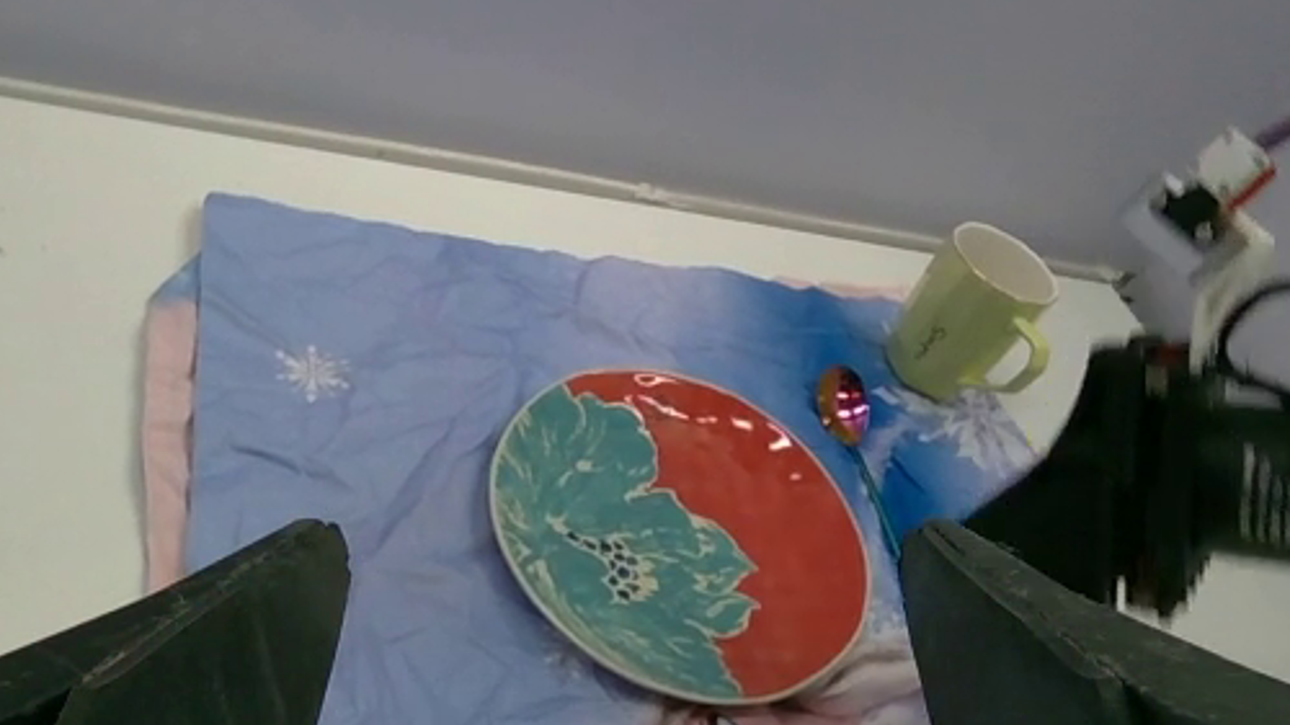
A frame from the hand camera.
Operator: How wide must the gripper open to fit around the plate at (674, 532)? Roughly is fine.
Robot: about 0.21 meters
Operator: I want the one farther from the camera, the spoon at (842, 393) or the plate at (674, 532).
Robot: the spoon
